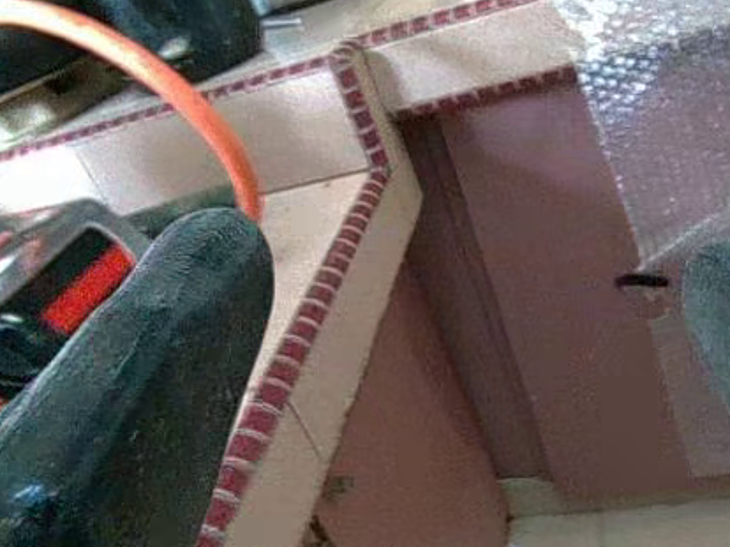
Which of the spot at (196, 426) and the spot at (431, 184) is the camera farther from?
(1) the spot at (196, 426)
(2) the spot at (431, 184)
-> (2)
Which of the spot at (692, 274) and the spot at (471, 6) is the camera farther from?
(1) the spot at (471, 6)
(2) the spot at (692, 274)
-> (1)
Which of the spot at (265, 13) and the spot at (466, 2) is the camera farther from?
(1) the spot at (265, 13)
(2) the spot at (466, 2)
-> (1)
Where along the depth axis is the spot at (690, 11), counting from the camera?
(1) 53.4cm
(2) 89.5cm
(3) 19.1cm
(4) 31.9cm
-> (1)
